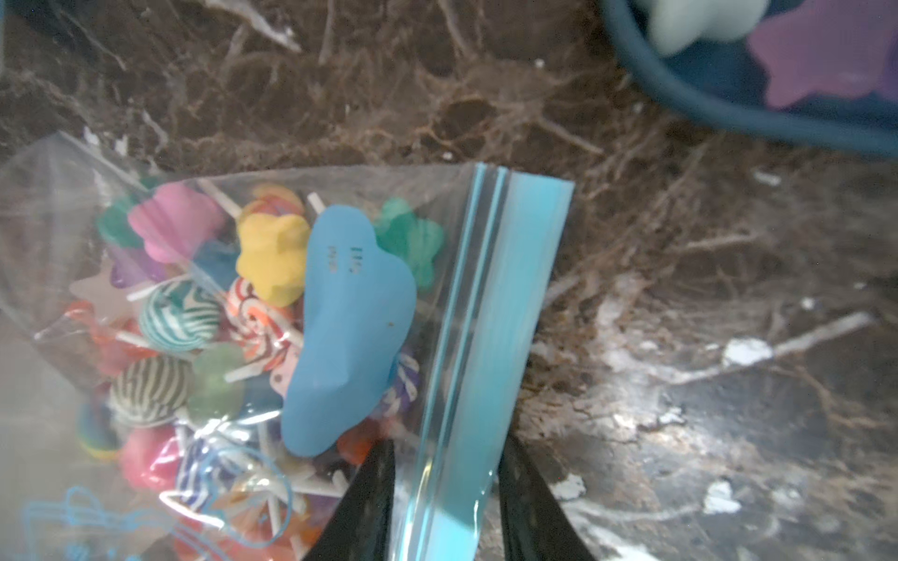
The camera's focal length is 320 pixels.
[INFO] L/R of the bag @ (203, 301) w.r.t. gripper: left
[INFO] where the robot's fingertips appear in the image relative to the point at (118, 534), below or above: above
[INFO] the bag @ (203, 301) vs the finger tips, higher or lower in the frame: higher
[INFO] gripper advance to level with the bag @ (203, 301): 1.7 cm
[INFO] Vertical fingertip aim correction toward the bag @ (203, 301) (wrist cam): up
